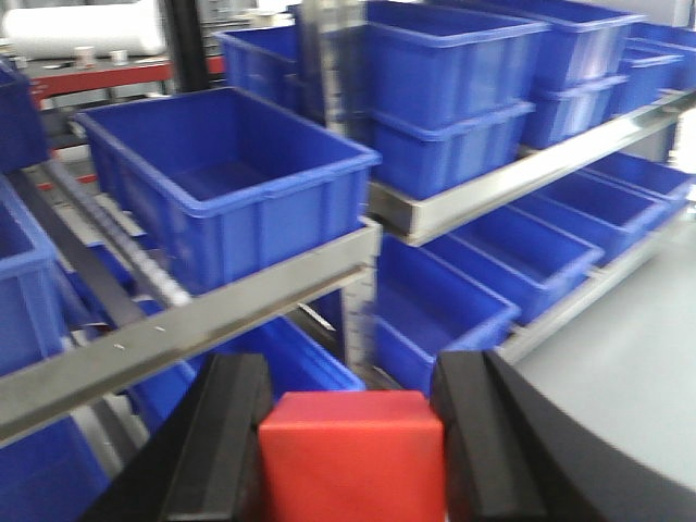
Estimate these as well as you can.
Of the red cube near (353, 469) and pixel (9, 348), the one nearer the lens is the red cube near (353, 469).
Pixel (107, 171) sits 1.005 m from the camera.
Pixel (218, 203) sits 0.740 m from the camera.
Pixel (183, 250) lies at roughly 0.850 m from the camera.
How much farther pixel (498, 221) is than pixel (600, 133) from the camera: 0.372 m.
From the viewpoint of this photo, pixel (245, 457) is 0.087 m away.
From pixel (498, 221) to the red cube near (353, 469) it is 1.867 m.
